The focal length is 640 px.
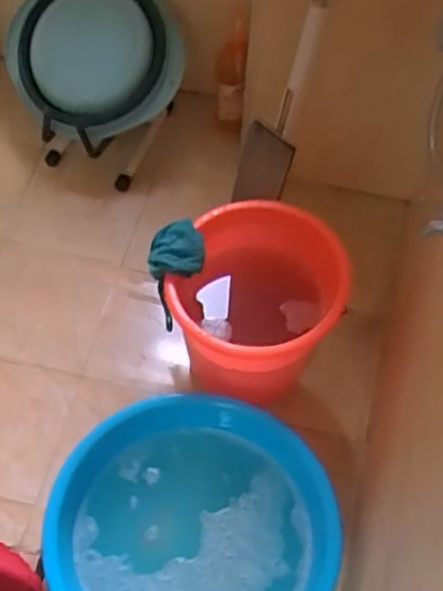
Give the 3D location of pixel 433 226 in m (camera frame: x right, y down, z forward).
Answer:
(0.273, -0.081, 0.883)

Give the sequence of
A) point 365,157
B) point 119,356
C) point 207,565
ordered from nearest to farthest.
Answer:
point 207,565
point 119,356
point 365,157

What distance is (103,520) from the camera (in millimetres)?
1106

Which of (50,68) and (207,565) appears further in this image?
(50,68)

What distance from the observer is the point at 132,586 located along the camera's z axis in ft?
3.406

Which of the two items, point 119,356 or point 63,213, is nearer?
point 119,356

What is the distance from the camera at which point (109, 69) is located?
5.082 ft

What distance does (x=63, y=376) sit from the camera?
4.442 ft

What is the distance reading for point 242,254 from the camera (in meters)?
1.301

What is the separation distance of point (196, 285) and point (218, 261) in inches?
3.39

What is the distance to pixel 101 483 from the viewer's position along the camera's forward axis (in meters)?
1.146

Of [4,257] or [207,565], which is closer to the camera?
[207,565]

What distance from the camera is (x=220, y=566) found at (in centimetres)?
105.9

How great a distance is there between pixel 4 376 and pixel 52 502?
35.1 cm

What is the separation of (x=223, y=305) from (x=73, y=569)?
633 millimetres

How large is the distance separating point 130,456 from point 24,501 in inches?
9.70

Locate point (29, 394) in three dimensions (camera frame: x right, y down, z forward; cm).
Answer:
(-40.8, 21.1, 132.6)

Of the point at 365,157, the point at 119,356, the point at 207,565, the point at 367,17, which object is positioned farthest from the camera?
the point at 365,157

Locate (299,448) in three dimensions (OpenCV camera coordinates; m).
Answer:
(0.142, 0.283, 1.154)

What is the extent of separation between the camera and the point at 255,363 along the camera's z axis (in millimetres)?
1105

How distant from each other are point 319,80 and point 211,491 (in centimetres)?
84.5

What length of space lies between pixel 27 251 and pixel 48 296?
13.6cm

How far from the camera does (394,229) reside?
150.6 centimetres
